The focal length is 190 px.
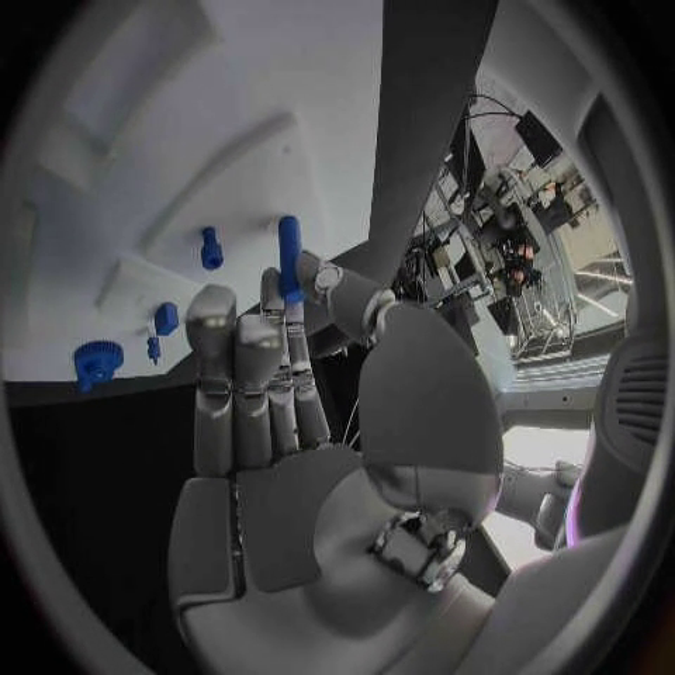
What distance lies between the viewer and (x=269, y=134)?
0.226 feet

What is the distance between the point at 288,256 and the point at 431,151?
142 millimetres

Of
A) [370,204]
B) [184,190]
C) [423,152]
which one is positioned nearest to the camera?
[184,190]

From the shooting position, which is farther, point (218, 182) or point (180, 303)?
point (180, 303)

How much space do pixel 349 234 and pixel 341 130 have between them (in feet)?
0.368

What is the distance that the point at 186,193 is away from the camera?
0.070m

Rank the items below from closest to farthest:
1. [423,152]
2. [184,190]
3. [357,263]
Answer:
1. [184,190]
2. [423,152]
3. [357,263]

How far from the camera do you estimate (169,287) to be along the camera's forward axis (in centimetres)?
11.8

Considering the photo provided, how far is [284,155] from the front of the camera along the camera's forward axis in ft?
0.273

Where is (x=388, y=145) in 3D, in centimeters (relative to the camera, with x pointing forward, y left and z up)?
(10.7, -4.1, 11.2)

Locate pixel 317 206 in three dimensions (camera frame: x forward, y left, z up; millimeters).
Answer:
(134, 12, 82)

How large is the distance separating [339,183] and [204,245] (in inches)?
3.91

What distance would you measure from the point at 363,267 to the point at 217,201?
255mm

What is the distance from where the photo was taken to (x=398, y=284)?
115.0 centimetres

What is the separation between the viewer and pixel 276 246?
153 millimetres

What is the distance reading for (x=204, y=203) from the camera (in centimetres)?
8.1

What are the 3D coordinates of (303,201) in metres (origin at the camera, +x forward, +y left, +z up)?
(0.123, 0.021, 0.078)

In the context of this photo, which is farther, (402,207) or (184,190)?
(402,207)

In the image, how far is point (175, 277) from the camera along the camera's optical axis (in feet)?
0.374

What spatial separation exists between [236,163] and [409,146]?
12.5cm

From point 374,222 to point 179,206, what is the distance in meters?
0.186

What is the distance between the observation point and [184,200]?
73 millimetres

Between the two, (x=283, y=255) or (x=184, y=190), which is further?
(x=283, y=255)
